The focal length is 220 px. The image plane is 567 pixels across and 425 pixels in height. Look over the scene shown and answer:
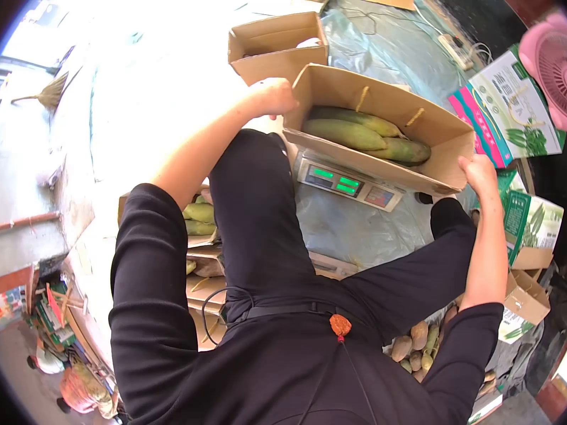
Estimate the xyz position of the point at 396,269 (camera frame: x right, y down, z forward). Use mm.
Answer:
(226, 115, 384)

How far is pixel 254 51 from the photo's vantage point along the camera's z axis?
1.721 feet

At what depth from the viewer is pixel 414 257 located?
1.201 feet

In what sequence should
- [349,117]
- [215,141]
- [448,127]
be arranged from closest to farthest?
[215,141], [448,127], [349,117]

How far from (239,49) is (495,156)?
94.5 cm

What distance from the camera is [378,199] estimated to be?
647 millimetres

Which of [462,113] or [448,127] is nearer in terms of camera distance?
[448,127]

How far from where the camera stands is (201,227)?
0.692 m

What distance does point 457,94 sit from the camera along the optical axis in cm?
52.0

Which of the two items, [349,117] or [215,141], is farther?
[349,117]

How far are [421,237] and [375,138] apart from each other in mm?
463

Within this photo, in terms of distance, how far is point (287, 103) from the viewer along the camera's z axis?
30.2 cm

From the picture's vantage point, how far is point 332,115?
0.490 meters

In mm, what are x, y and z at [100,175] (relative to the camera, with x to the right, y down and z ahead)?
(-1005, -195, 856)

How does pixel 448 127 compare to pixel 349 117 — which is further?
pixel 349 117

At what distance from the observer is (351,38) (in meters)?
0.615

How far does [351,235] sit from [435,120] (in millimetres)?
462

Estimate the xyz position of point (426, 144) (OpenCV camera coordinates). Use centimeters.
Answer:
(37.6, -18.1, 46.1)

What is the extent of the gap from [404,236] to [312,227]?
0.329 m

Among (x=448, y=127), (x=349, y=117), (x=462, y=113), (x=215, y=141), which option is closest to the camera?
(x=215, y=141)

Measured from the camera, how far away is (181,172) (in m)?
0.213

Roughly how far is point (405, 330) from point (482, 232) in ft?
0.862

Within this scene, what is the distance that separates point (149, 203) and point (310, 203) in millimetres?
571
